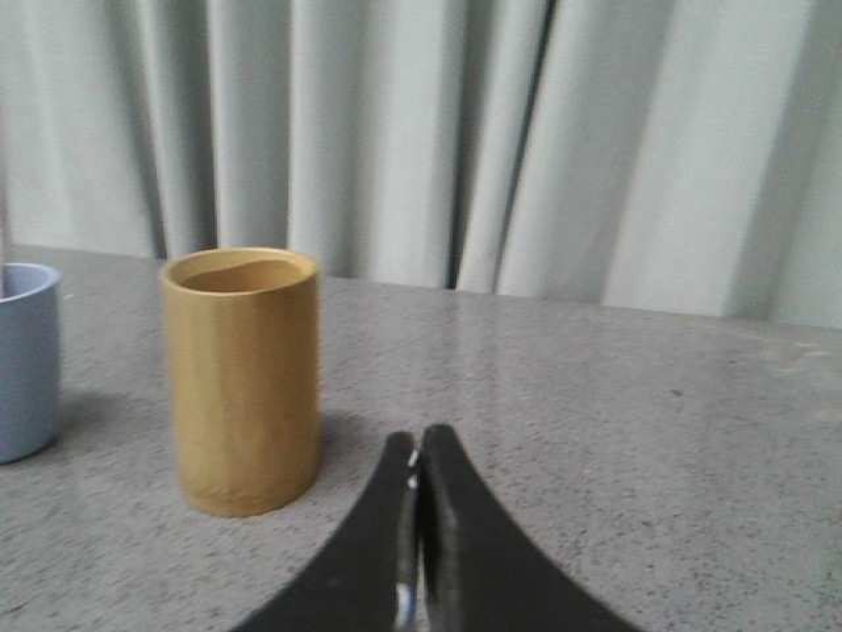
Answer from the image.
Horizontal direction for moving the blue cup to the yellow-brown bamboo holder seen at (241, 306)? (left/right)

Right

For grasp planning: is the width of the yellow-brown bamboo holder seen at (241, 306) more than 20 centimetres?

No

